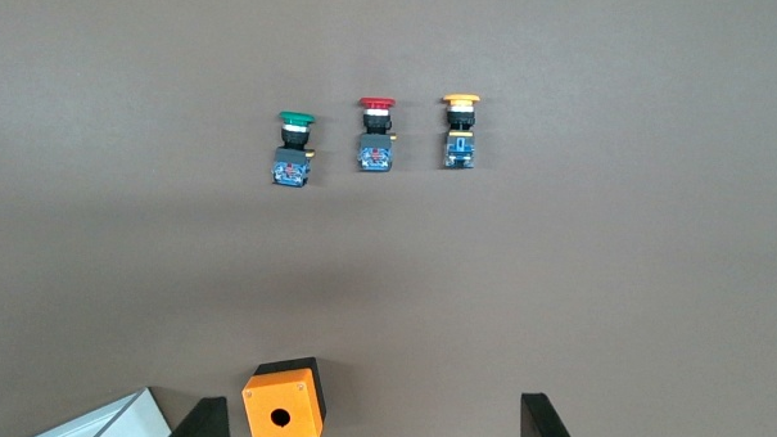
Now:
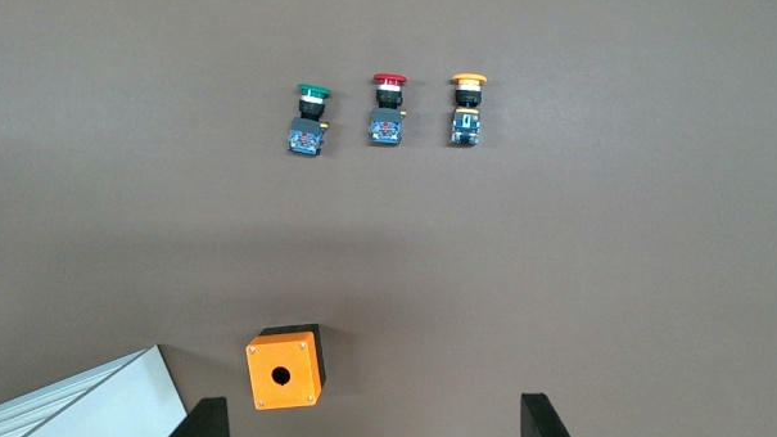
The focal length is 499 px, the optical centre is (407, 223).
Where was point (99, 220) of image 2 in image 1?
[76, 262]
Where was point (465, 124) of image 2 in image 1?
[459, 147]
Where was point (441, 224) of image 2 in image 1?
[437, 249]
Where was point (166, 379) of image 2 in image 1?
[160, 422]
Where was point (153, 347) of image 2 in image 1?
[144, 391]
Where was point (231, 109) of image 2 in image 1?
[209, 140]
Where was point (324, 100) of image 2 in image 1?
[308, 128]
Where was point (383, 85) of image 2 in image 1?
[370, 110]
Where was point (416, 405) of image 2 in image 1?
[421, 432]
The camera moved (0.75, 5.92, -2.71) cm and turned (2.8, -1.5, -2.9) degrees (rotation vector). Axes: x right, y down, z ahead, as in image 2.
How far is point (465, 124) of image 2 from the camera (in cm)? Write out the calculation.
Match in image 1: (459, 147)
Lens distortion: small
With the camera's turn undone = (459, 147) rotated by (-2.8, 1.5, 2.9) degrees = (475, 175)
Disparity in y = 175 - 124 = 51 px
Pixels from centre = 175 - 223 = -48 px
Depth = (focal length · move down - pixels from centre · move ahead) / disparity = (499 · 5.92 - (-48) · (-2.71)) / 51 = (2954.08 - 130.08) / 51 = 2824 / 51 = 55.4 cm
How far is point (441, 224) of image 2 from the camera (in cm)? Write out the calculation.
Match in image 1: (437, 249)
Lens distortion: small
With the camera's turn undone = (437, 249) rotated by (-2.8, 1.5, 2.9) degrees = (448, 275)
Disparity in y = 275 - 224 = 51 px
Pixels from centre = 275 - 223 = 52 px
Depth = (focal length · move down - pixels from centre · move ahead) / disparity = (499 · 5.92 - 52 · (-2.71)) / 51 = (2954.08 - (-140.92)) / 51 = 3095 / 51 = 60.7 cm
